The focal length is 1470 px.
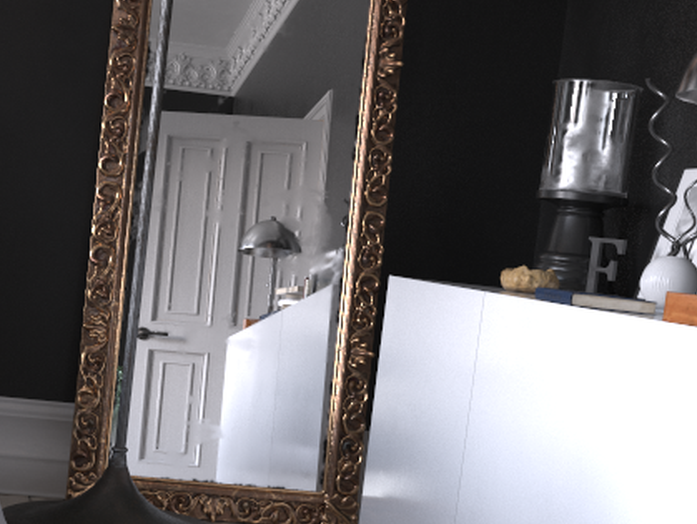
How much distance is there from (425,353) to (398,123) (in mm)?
1247

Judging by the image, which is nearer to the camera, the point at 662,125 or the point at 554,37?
the point at 662,125

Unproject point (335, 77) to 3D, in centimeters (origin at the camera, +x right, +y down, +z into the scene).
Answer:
(-5, -62, 504)

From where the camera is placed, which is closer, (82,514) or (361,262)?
(82,514)

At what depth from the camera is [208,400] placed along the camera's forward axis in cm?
489

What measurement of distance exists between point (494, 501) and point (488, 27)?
2.23 metres

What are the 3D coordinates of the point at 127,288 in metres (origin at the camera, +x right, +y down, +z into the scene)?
(-0.73, 0.09, 4.84)

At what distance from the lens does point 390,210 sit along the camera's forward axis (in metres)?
5.19

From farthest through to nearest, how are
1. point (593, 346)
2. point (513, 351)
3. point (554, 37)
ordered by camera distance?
1. point (554, 37)
2. point (513, 351)
3. point (593, 346)

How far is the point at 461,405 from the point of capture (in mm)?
3813

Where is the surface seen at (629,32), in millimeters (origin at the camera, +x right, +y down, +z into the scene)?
(861, -704, 4759)

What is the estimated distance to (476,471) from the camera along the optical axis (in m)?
3.64

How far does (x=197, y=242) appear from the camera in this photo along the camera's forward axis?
490 centimetres

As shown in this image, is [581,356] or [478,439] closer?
[581,356]

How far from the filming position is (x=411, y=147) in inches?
205

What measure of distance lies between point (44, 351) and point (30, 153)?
2.19 ft

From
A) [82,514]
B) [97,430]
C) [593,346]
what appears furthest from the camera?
[97,430]

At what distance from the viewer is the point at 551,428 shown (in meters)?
3.21

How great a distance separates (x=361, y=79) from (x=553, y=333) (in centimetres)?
200

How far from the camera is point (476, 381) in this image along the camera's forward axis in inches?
147

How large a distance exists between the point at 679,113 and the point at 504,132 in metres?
1.01

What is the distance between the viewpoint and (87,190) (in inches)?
195

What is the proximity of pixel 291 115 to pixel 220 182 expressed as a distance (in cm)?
33
